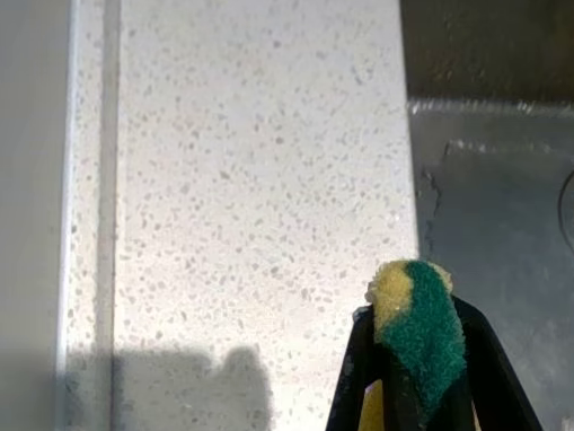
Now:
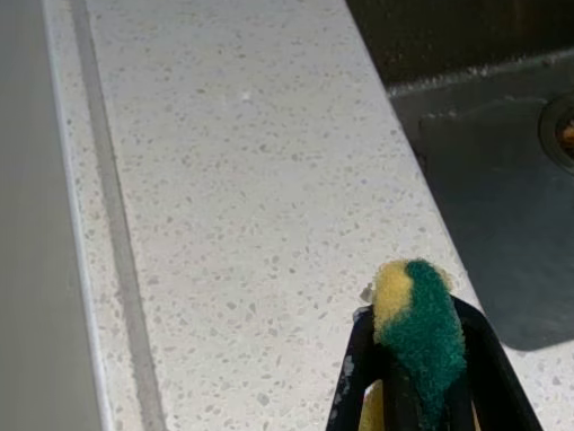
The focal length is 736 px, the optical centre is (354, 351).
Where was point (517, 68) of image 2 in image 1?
[562, 113]
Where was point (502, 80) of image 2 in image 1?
[543, 123]
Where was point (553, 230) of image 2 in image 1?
[537, 312]
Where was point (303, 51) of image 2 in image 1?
[344, 144]
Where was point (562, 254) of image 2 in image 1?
[537, 341]
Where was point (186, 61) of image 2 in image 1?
[214, 121]
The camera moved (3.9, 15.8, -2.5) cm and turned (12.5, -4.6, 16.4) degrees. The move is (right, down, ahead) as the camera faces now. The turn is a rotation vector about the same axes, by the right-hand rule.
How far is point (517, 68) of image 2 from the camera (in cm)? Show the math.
Same point in image 1: (562, 113)
Lens distortion: small
With the camera's turn undone = (562, 113) rotated by (-12.5, 4.6, -16.4) degrees = (562, 221)
Disparity in y = 221 - 68 = 153 px
Pixels from centre = 221 - 351 = -130 px
Depth = (focal length × move down - pixels from centre × move ahead) / disparity = (736 × 15.8 - (-130) × (-2.5)) / 153 = (11628.8 - 325) / 153 = 11303.8 / 153 = 73.9 cm
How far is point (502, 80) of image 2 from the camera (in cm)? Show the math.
Same point in image 1: (543, 123)
Lens distortion: small
With the camera's turn undone = (543, 123) rotated by (-12.5, 4.6, -16.4) degrees = (547, 235)
Disparity in y = 235 - 80 = 155 px
Pixels from centre = 235 - 351 = -116 px
Depth = (focal length × move down - pixels from centre × move ahead) / disparity = (736 × 15.8 - (-116) × (-2.5)) / 155 = (11628.8 - 290) / 155 = 11338.8 / 155 = 73.2 cm
